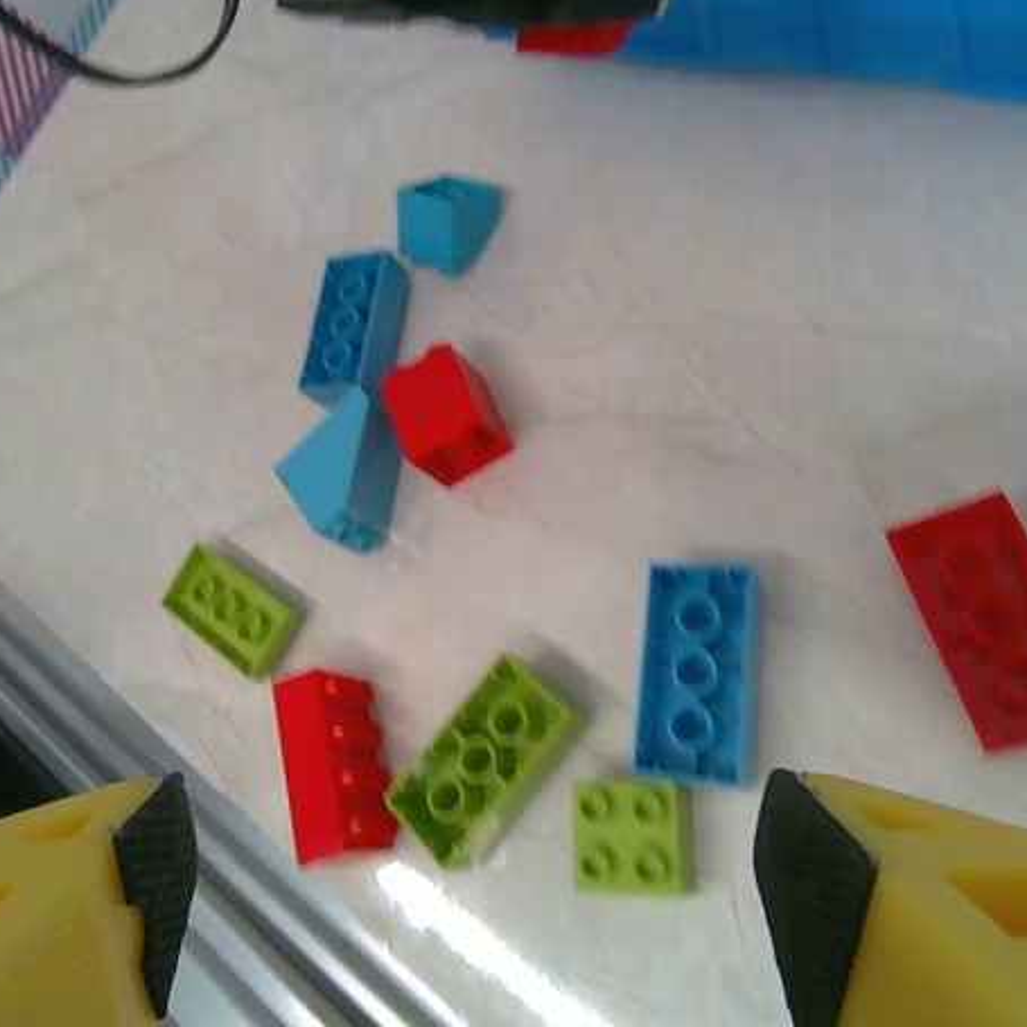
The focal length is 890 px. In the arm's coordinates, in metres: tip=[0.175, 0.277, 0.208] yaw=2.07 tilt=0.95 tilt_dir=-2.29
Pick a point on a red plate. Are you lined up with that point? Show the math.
Red plate: at (1003, 617)
Going straight down, the gripper lands at: (766, 851)
Error right in the picture ≈ 0.071 m
Error up in the picture ≈ 0.055 m
Picture right, in the arm's axes = (cos(yaw), sin(yaw)) = (cos(2.07), sin(2.07)) = (-0.479, 0.878)
Picture up, in the arm's axes = (-sin(yaw), cos(yaw)) = (-0.878, -0.479)
Move = error right · picture right + error up · picture up = 0.071 · (-0.479, 0.878) + 0.055 · (-0.878, -0.479) = (-0.082, 0.036) m
Goal = tip + move = (0.175, 0.277) + (-0.082, 0.036) = (0.093, 0.313) m
Distance to move = √((-0.082)² + 0.036²) = 0.090 m
Lined up (within 0.02 m)? 0.090 ≥ 0.02, so no
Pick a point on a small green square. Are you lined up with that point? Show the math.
Small green square: at (633, 834)
Going straight down, the gripper lands at: (766, 851)
Error right in the picture ≈ -0.033 m
Error up in the picture ≈ 0.006 m
Picture right, in the arm's axes = (cos(yaw), sin(yaw)) = (cos(2.07), sin(2.07)) = (-0.479, 0.878)
Picture up, in the arm's axes = (-sin(yaw), cos(yaw)) = (-0.878, -0.479)
Move = error right · picture right + error up · picture up = -0.033 · (-0.479, 0.878) + 0.006 · (-0.878, -0.479) = (0.011, -0.032) m
Goal = tip + move = (0.175, 0.277) + (0.011, -0.032) = (0.186, 0.245) m
Distance to move = √(0.011² + (-0.032)²) = 0.034 m
Lined up (within 0.02 m)? 0.034 ≥ 0.02, so no
